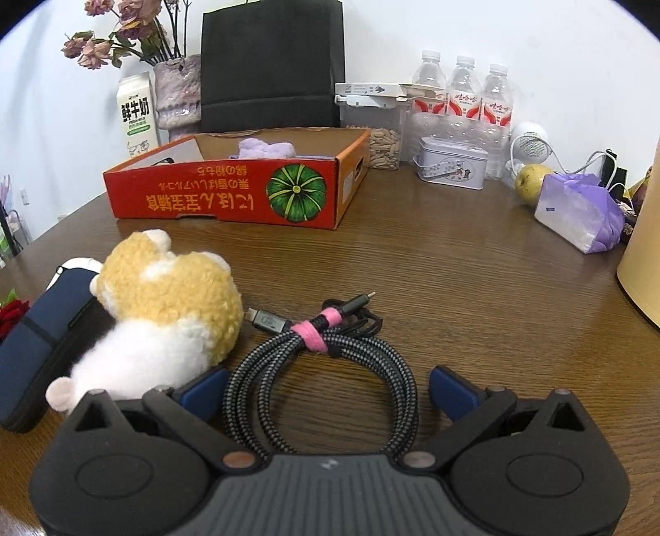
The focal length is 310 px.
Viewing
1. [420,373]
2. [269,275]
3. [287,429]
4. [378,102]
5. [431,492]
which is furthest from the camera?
[378,102]

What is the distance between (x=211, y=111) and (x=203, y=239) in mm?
344

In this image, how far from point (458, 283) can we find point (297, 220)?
161 mm

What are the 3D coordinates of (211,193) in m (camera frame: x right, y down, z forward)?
(-0.125, -0.109, 0.291)

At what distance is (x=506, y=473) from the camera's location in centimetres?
4.6

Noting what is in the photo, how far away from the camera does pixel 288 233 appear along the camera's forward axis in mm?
287

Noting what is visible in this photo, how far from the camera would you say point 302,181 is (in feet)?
0.859

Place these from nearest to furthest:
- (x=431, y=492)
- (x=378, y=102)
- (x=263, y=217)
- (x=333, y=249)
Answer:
(x=431, y=492) → (x=333, y=249) → (x=263, y=217) → (x=378, y=102)

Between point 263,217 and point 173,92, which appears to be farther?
point 173,92

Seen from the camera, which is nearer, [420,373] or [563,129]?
[420,373]

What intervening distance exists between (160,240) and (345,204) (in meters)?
0.205

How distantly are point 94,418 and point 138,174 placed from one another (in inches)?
13.02

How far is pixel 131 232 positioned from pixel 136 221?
0.034m

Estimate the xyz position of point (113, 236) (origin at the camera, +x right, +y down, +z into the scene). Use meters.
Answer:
(-0.273, -0.077, 0.308)

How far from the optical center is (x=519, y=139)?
40.1cm

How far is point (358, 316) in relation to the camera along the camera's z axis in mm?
178

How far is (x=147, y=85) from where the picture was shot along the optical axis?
41.3 centimetres

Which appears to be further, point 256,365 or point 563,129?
point 563,129

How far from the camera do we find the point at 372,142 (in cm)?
44.3

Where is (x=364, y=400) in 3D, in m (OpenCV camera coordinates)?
(0.017, 0.052, 0.148)

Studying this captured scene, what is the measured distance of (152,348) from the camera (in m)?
0.112

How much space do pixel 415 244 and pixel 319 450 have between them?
8.05 inches

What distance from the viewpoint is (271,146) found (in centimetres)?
26.9
